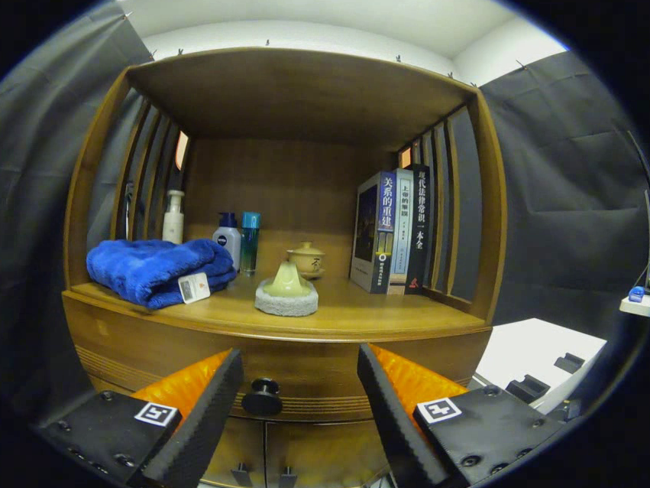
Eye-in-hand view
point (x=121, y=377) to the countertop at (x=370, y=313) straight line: 358 millimeters
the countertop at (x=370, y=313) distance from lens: 310 millimeters
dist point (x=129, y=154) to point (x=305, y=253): 414 millimeters
